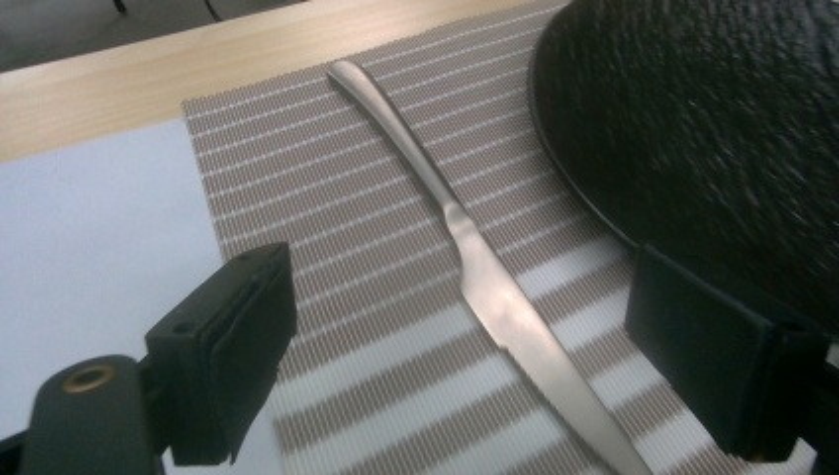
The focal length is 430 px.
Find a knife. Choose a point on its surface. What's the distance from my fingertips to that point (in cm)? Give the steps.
Where the fingertips would meet: at (458, 262), depth ≈ 11.2 cm
Knife: at (519, 331), depth ≈ 15.7 cm
Forward = object depth − fingertip depth = 15.7 − 11.2 = 4.5 cm
Right of the fingertips ≈ 2.7 cm
Down from the fingertips ≈ 2.8 cm
Total distance = √(forward² + right² + down²) = √(4.5² + 2.7² + 2.8²) = 5.9 cm
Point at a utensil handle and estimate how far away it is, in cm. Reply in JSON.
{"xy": [347, 74], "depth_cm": 21.7}
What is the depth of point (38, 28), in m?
1.036
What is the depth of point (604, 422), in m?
0.144
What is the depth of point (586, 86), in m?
0.203
